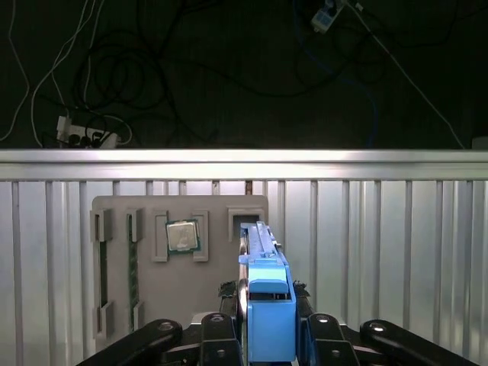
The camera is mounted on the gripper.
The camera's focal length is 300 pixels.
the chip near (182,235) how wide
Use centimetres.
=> 3.6 centimetres
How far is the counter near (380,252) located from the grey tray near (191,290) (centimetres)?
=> 23.7 centimetres
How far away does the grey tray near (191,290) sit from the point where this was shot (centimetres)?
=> 35.9 centimetres
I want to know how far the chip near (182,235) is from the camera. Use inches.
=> 13.5 inches
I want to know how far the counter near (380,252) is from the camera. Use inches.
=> 14.7 inches
